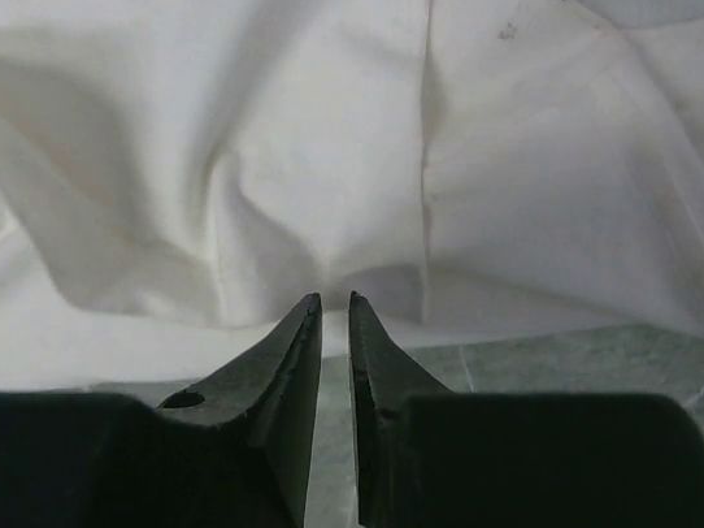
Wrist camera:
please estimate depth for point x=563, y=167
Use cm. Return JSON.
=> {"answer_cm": 12.5}
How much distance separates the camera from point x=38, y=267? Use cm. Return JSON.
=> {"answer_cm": 18.8}
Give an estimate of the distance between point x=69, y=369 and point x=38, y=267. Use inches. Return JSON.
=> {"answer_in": 1.8}
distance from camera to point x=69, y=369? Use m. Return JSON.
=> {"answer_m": 0.207}
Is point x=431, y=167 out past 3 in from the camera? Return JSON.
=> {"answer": true}
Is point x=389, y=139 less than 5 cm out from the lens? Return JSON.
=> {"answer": false}
